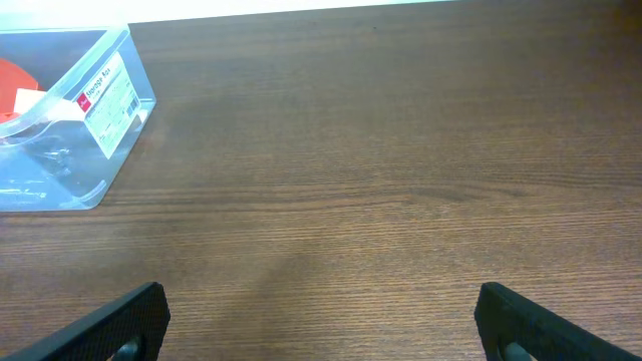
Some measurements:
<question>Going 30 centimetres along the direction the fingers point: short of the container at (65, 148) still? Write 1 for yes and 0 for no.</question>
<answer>0</answer>
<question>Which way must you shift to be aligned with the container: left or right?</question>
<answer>Left</answer>
